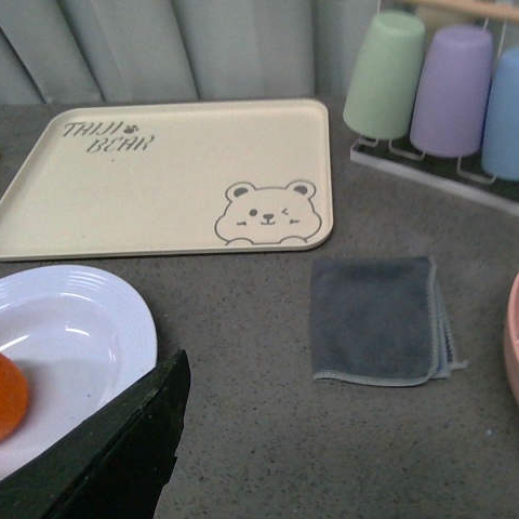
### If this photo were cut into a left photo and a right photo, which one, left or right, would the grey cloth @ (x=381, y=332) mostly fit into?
right

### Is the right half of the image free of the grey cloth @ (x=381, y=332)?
no

